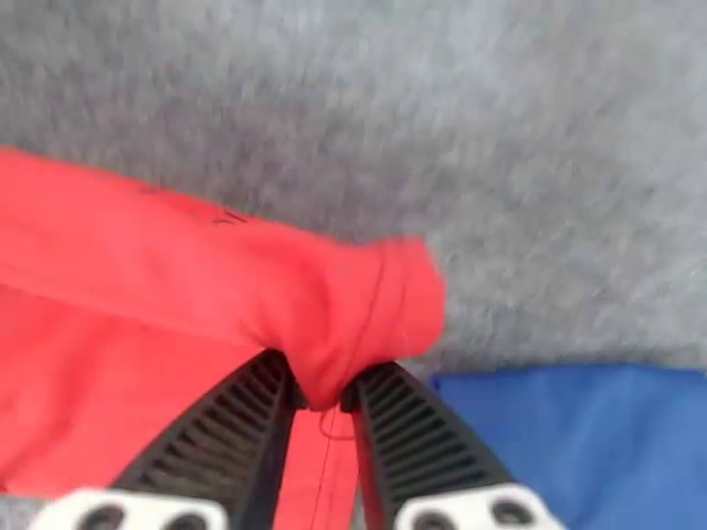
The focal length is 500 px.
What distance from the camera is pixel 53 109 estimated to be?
0.225m

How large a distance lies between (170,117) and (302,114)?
0.060 meters

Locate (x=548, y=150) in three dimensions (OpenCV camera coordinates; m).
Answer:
(0.094, -0.058, 0.254)

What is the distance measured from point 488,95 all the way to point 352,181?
81 millimetres

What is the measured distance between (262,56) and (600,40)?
0.171 meters

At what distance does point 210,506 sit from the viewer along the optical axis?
0.073 meters

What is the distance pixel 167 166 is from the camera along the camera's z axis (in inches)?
9.12

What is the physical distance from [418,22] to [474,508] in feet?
0.757

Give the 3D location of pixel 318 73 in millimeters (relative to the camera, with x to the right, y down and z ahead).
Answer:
(-22, -92, 239)

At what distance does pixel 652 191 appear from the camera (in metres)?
0.262

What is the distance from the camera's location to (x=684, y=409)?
251 mm

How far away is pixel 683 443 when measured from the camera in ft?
0.814

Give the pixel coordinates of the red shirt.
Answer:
[199, 287]

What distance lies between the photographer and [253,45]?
235mm

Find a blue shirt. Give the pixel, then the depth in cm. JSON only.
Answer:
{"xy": [574, 442], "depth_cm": 23.7}

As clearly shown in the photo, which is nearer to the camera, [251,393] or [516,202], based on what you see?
[251,393]

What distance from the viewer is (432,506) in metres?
0.074

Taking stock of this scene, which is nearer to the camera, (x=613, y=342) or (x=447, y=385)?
(x=447, y=385)
